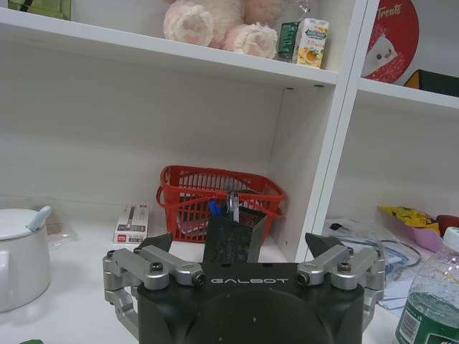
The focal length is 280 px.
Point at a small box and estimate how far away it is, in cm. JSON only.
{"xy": [131, 231], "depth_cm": 51.3}
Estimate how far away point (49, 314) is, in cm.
32.8
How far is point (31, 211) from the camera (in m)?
0.368
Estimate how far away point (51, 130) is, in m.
0.605
